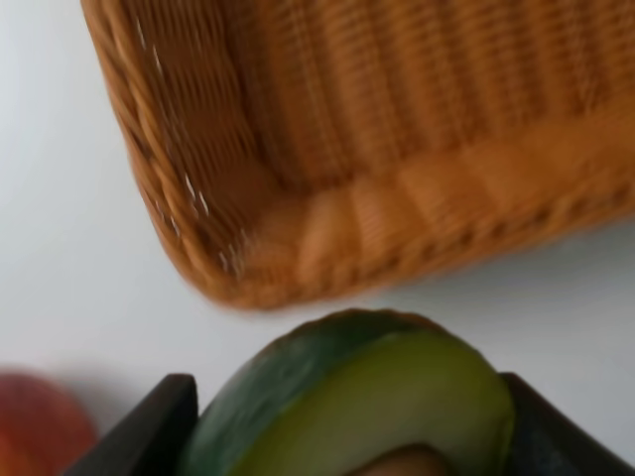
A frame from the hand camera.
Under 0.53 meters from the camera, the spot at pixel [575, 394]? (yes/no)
yes

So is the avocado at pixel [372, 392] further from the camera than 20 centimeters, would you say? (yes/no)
no

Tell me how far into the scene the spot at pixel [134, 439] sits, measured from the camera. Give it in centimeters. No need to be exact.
~9 centimeters

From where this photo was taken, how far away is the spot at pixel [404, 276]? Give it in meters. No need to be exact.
~0.19 meters

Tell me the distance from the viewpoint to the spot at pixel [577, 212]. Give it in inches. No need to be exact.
~7 inches

